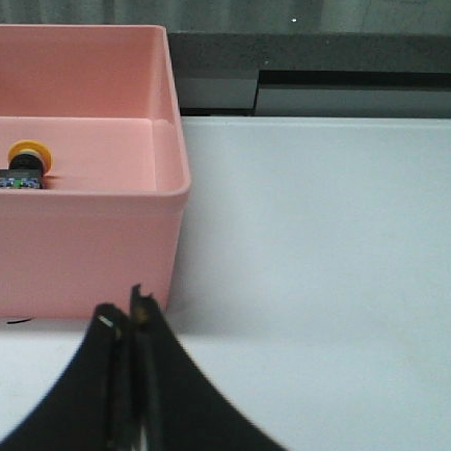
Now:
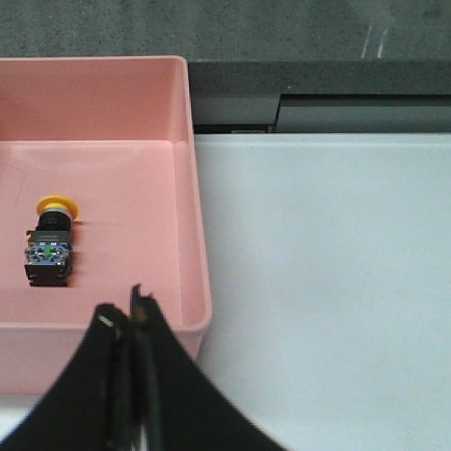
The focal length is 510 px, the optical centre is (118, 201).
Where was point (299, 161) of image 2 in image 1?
[279, 136]
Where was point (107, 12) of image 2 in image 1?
[89, 3]
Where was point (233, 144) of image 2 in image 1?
[212, 124]
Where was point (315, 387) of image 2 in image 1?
[304, 313]
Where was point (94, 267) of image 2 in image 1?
hidden
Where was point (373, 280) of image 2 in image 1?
[360, 226]
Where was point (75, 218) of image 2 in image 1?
[48, 170]
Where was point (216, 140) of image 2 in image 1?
[195, 120]
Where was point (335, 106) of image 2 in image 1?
[312, 88]
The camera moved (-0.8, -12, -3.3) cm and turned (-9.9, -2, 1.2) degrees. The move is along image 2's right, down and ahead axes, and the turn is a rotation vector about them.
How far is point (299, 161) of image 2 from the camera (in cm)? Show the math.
Same point in image 1: (279, 136)
Lens distortion: small
With the camera's turn undone = (279, 136) rotated by (9.9, 2, -1.2) degrees = (303, 38)
Shift in y = 38 - 161 = -123 px
Pixels from centre = 38 - 201 = -163 px
Depth = (focal length × move down - pixels from centre × move ahead) / shift = (510 × (-12) - (-163) × (-3.3)) / (-123) = (-6120 - 537.9) / (-123) = -6657.9 / (-123) = 54.1 cm
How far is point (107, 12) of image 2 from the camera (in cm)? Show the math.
Same point in image 1: (89, 3)
Lens distortion: small
With the camera's turn undone = (89, 3) rotated by (9.9, 2, -1.2) degrees = (100, -106)
Shift in y = -106 - 12 = -118 px
Pixels from centre = -106 - 201 = -307 px
Depth = (focal length × move down - pixels from centre × move ahead) / shift = (510 × (-12) - (-307) × (-3.3)) / (-118) = (-6120 - 1013.1) / (-118) = -7133.1 / (-118) = 60.5 cm
